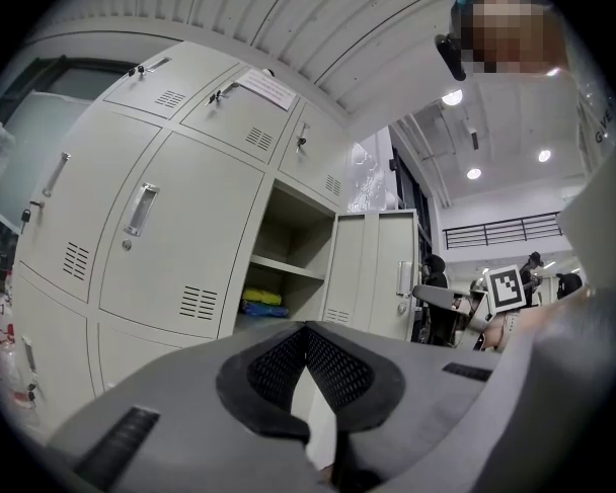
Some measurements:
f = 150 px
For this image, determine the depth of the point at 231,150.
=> 32.7 cm
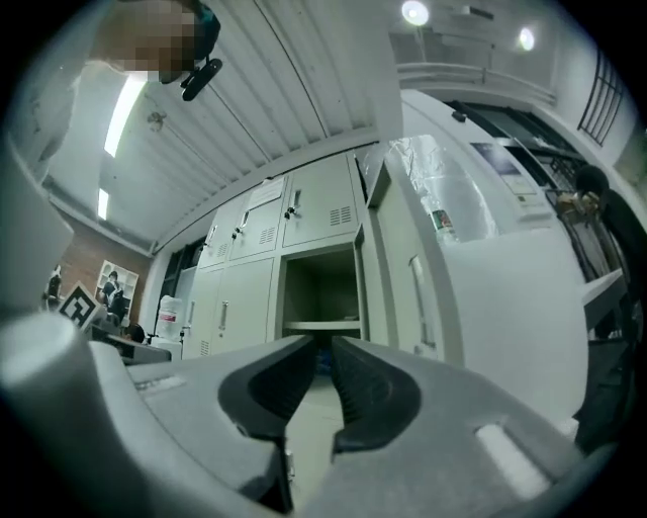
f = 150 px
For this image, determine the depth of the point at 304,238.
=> 49.0 cm
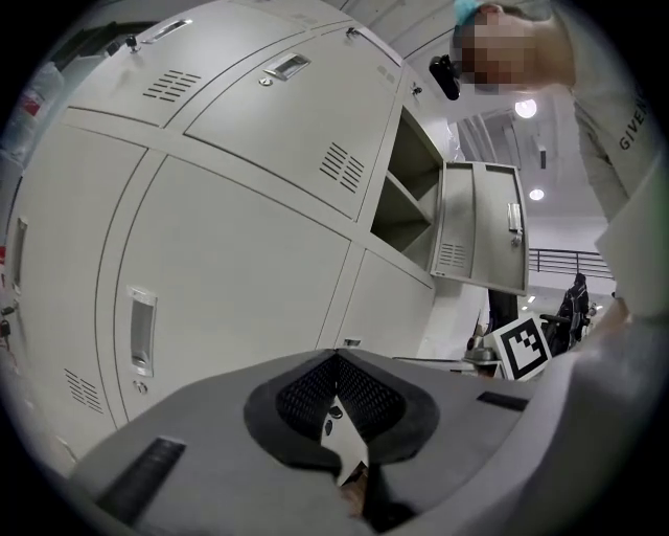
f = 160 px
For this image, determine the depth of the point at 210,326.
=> 14.3 cm
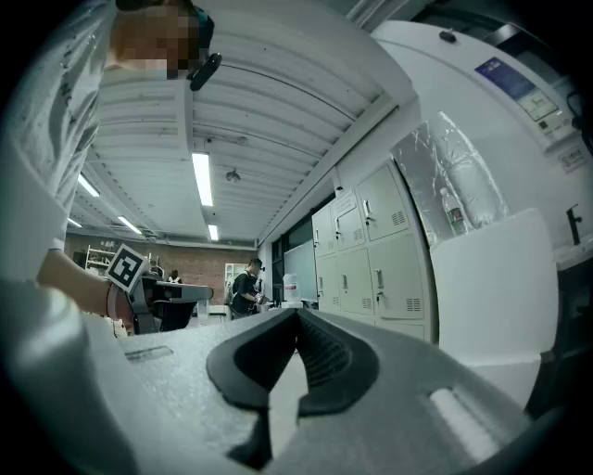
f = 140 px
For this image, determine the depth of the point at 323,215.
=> 128.7 cm
